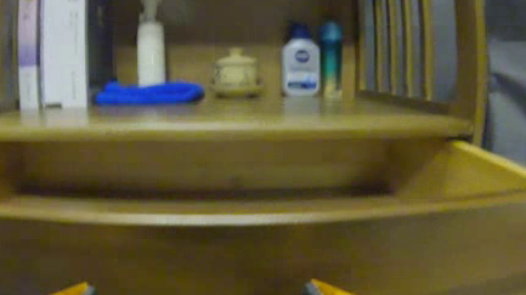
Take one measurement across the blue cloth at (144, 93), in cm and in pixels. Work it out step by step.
Actual size ≈ 14.7 cm
Endpoints: (97, 93), (203, 93)
Size in pixels = 203 - 97 = 106 px
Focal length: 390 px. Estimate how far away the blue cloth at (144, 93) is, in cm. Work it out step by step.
Depth = focal length · actual size / size in pixels = 390 · 14.7 / 106 = 54.1 cm
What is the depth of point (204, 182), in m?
0.434
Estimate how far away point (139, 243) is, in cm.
14.5
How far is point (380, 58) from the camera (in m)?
0.535
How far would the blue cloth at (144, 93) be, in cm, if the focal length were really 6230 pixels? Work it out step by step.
Depth = focal length · actual size / size in pixels = 6230 · 14.7 / 106 = 864.0 cm
